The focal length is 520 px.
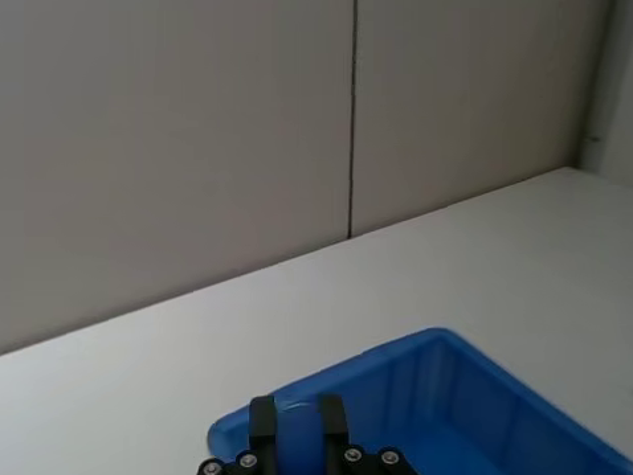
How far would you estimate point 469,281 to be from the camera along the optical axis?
54.8 centimetres

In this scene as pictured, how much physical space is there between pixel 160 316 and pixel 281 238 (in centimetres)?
15.7

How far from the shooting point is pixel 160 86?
0.428 metres

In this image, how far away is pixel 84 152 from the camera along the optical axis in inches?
16.17

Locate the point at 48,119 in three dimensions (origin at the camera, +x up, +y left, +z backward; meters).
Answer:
(0.091, 0.206, -0.386)

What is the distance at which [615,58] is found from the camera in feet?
2.405

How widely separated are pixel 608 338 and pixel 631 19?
47.2cm

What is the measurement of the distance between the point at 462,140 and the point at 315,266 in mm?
271

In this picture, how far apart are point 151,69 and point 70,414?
0.910 feet

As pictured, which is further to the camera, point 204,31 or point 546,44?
point 546,44

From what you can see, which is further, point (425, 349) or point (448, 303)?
point (448, 303)

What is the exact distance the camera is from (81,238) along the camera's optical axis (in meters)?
0.437

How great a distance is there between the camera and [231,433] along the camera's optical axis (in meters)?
0.277

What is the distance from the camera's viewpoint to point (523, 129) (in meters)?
0.748

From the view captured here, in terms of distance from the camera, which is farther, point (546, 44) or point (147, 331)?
point (546, 44)

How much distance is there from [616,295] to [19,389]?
21.46 inches

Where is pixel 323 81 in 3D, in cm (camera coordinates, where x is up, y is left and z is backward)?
(15.6, -0.7, -52.2)

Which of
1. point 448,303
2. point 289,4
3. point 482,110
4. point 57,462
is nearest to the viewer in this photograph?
point 57,462

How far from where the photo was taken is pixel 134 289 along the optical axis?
1.591ft

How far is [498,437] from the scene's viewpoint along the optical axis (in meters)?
0.332

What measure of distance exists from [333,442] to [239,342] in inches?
12.05

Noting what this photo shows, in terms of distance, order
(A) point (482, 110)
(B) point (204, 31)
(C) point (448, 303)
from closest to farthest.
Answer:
(B) point (204, 31) → (C) point (448, 303) → (A) point (482, 110)

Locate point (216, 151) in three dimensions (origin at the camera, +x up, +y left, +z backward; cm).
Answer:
(8.0, 9.4, -48.2)
